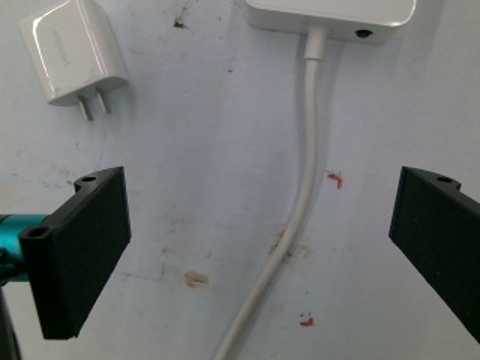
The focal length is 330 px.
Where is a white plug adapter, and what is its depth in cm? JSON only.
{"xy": [66, 32], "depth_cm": 18.3}
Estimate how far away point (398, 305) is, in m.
0.210
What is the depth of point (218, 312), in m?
0.225
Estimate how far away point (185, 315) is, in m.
0.229
